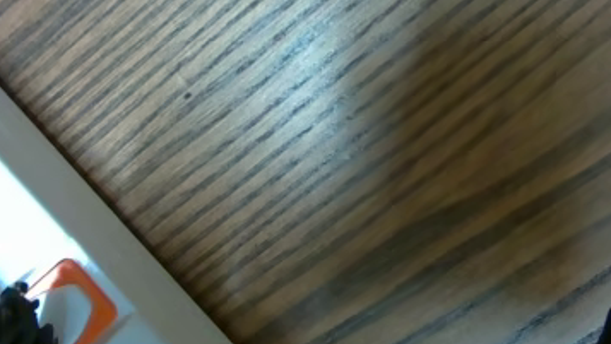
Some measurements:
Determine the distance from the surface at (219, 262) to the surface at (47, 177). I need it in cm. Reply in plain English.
approx 4.1 cm

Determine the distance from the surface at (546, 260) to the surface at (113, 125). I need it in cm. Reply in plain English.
About 9.8 cm apart.

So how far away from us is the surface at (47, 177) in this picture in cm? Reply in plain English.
Looks like 11.9 cm.

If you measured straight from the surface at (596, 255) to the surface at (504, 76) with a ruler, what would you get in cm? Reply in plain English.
That's roughly 4.1 cm.

